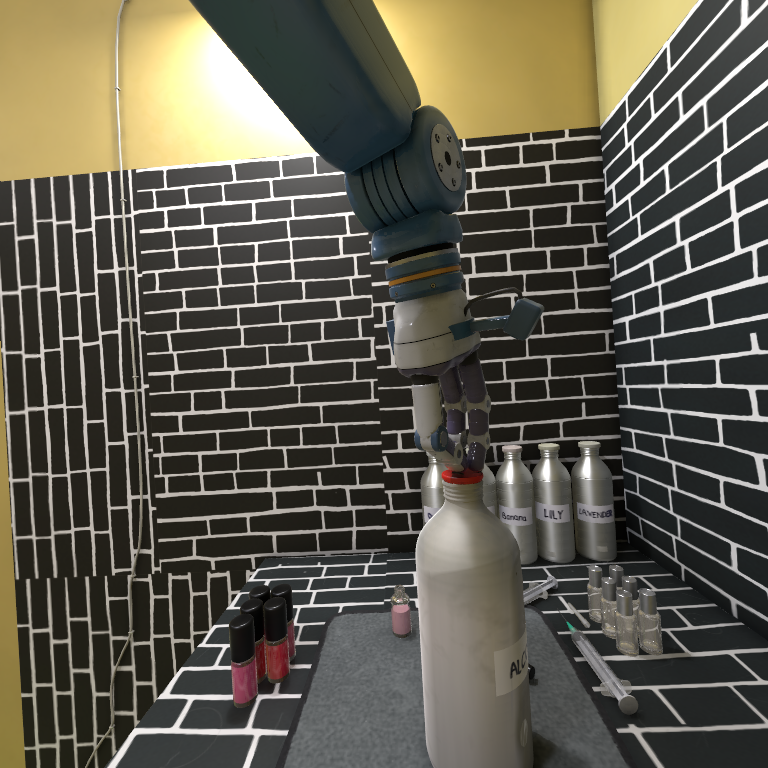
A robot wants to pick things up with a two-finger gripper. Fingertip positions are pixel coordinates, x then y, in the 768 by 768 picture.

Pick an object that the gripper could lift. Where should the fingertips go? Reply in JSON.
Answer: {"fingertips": [[219, 655], [265, 640]]}

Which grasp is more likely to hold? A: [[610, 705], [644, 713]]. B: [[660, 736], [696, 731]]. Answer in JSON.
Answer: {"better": "A", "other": "misses"}

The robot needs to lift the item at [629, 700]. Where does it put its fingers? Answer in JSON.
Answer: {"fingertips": [[600, 711], [654, 708]]}

